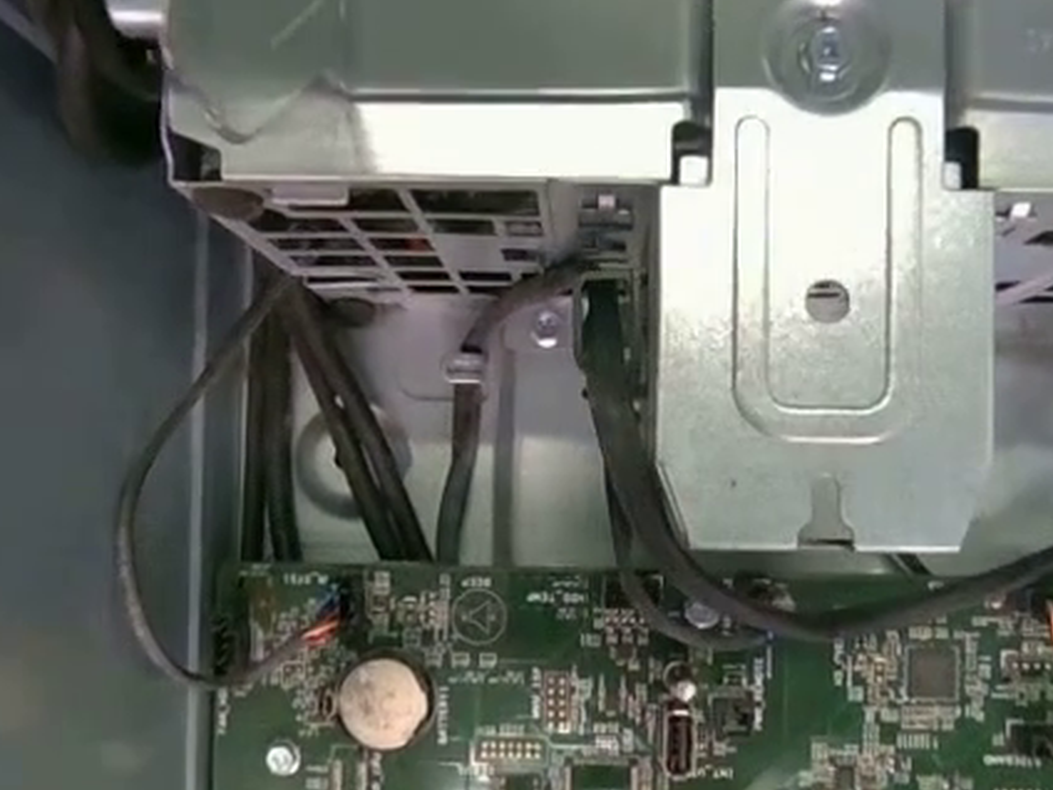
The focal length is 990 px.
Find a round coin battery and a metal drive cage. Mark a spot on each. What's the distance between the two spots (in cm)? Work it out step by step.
Round coin battery: at (383, 699), depth ≈ 21.7 cm
Metal drive cage: at (828, 319), depth ≈ 14.3 cm
Offset in the image plane ≈ 10.6 cm
Depth offset = 21.7 − 14.3 = 7.4 cm
Distance = √(offset in the image plane² + depth offset²) = √(10.6² + 7.4²) = 12.9 cm
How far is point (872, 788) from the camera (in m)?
0.221
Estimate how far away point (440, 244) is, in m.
0.185
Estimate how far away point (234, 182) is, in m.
0.147
